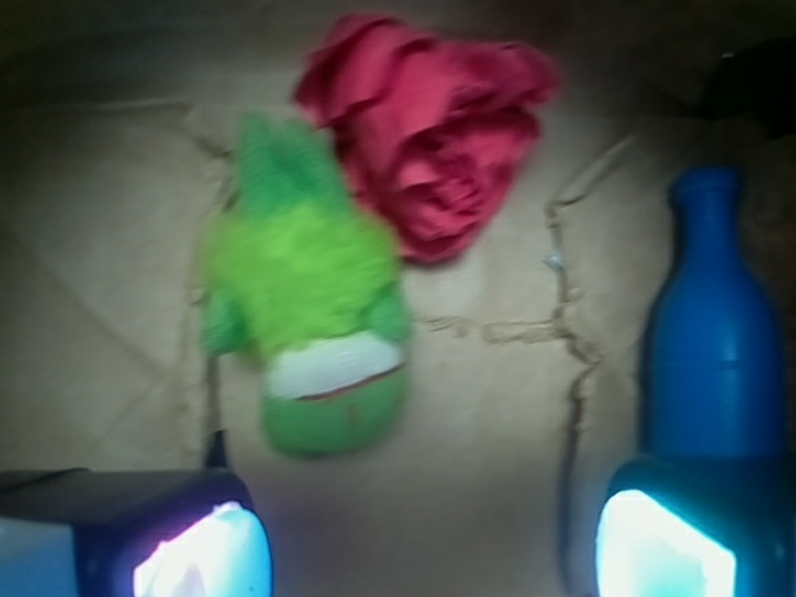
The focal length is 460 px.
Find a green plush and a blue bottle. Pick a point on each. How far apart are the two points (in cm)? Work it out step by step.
Green plush: pixel (300, 267), depth ≈ 9.5 cm
Blue bottle: pixel (714, 389), depth ≈ 11.4 cm
Offset across the image ≈ 10.4 cm
Depth offset = 11.4 − 9.5 = 1.9 cm
Straight-line distance = √(offset across the image² + depth offset²) = √(10.4² + 1.9²) = 10.6 cm
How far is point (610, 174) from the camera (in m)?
0.14
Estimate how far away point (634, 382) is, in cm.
13.7
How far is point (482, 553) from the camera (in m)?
0.13
